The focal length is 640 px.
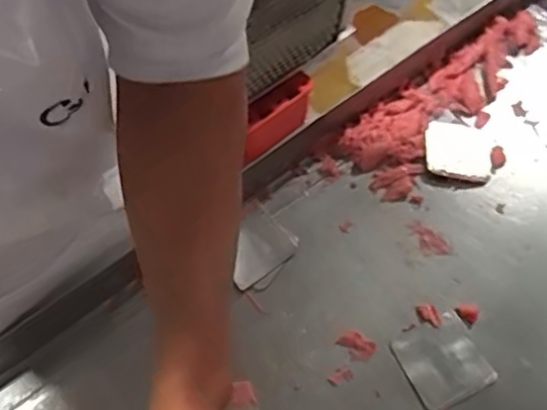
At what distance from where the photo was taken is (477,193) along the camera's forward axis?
2.584 ft

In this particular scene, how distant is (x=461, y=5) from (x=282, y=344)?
1.754m

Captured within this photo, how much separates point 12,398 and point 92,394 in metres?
0.077

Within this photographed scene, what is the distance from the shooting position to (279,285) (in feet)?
2.322

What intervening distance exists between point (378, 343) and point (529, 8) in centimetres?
57.7

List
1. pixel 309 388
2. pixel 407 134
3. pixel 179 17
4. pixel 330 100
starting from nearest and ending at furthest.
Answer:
pixel 179 17, pixel 309 388, pixel 407 134, pixel 330 100

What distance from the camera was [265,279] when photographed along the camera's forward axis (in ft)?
2.326

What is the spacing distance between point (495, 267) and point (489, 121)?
0.216 metres

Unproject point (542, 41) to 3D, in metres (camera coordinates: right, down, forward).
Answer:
(0.392, -0.238, 0.938)

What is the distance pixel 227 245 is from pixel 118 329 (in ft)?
1.028

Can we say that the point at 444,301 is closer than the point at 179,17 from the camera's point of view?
No

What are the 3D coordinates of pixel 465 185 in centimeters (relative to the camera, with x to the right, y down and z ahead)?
(23.6, -2.4, 78.9)

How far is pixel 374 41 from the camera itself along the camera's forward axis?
2.076m

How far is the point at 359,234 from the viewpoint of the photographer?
29.62 inches

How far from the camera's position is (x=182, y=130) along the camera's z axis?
416 millimetres

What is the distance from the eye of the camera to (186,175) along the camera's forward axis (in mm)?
421

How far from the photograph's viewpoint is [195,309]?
425mm

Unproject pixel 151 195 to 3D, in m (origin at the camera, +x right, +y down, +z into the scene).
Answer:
(-0.081, -0.006, 0.430)

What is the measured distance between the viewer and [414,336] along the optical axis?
690mm

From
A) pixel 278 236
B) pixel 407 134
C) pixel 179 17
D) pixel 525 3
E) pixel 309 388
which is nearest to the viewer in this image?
pixel 179 17

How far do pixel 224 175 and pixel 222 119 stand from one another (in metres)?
0.036

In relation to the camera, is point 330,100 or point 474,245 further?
point 330,100

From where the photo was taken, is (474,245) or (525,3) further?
(525,3)
